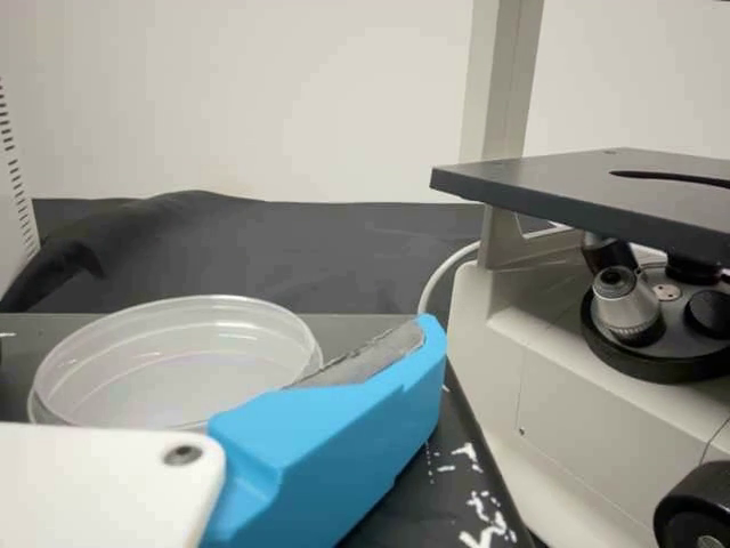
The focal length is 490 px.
**Question:** What depth would a depth sensor at the camera report for the spot at pixel (66, 94)? No need to be exact. Use a full sentence.
**Answer:** The spot at pixel (66, 94) is at a depth of 94 centimeters.

**Question:** Depth to the spot at pixel (119, 188), please. No need to be exact. Use a full sentence.
**Answer:** Measured from the camera, the spot at pixel (119, 188) is 102 centimeters away.

**Question:** Report the point-to-point distance between the spot at pixel (258, 193) and the spot at pixel (631, 33). No need to be exact. Use a full sentence.
**Answer:** The direct distance between the spot at pixel (258, 193) and the spot at pixel (631, 33) works out to 71 centimeters.

**Question:** From the camera, how far is the spot at pixel (668, 59)? No need to be exact. Use a full sentence.
**Answer:** The camera is separated from the spot at pixel (668, 59) by 85 centimeters.

**Question:** i need the depth for the spot at pixel (269, 217)
No need to be exact. Use a full sentence.
**Answer:** The camera is separated from the spot at pixel (269, 217) by 70 centimeters.

**Question:** The spot at pixel (311, 184) is how far from the camera? No need to be exact. Use a full sentence.
**Answer:** In camera coordinates, the spot at pixel (311, 184) has a depth of 98 centimeters.

**Question:** Where along the depth axis is the spot at pixel (631, 33), counting from the camera? No need to be exact. Use a full sentence.
**Answer:** The range from the camera to the spot at pixel (631, 33) is 84 centimeters.

**Question:** What's the distance to the spot at pixel (258, 193) from the camera position? No need to be exact. Use a full sentence.
**Answer:** From where the picture was taken, the spot at pixel (258, 193) is about 98 centimeters away.

